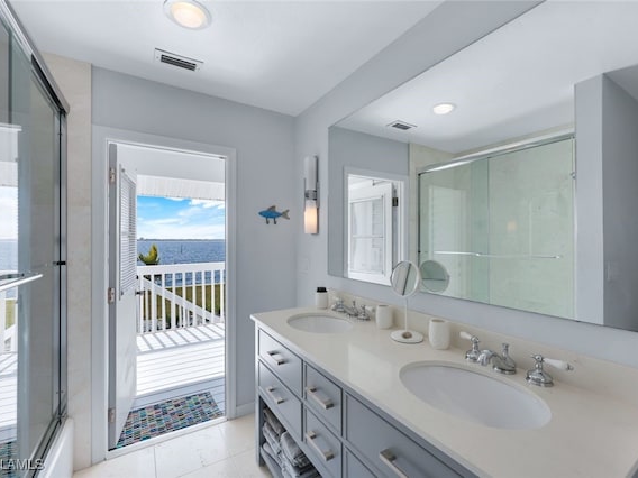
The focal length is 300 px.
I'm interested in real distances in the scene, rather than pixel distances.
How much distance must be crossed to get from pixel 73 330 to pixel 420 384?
2006mm

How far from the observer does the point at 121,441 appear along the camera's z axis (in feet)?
6.88

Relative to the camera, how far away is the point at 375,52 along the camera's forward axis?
69.2 inches

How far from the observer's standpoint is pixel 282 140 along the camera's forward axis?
8.59 ft

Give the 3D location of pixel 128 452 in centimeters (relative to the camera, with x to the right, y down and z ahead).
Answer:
(-124, 140, 200)

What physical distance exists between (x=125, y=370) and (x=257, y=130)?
2.08 metres

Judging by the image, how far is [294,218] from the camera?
8.71ft

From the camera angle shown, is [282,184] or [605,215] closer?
[605,215]

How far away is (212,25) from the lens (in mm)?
1552

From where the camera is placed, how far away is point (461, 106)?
4.46 feet

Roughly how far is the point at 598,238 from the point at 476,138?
609 millimetres

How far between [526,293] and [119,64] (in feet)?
8.26

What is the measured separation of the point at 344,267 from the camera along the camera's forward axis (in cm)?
211

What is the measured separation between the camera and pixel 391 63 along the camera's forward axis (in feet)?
5.48

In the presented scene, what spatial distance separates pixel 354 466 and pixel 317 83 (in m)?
2.16

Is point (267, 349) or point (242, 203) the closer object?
point (267, 349)

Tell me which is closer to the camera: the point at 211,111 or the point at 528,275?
the point at 528,275

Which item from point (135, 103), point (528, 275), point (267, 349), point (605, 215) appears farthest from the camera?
point (135, 103)

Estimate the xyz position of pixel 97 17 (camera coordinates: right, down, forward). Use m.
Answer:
(-1.09, -1.10, 1.52)

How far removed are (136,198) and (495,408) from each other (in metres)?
2.89

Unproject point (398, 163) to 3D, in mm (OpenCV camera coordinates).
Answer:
(440, -419, 1657)

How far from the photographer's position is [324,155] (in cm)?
225

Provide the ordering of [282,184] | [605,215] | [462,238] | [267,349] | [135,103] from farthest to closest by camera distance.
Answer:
[282,184], [135,103], [267,349], [462,238], [605,215]
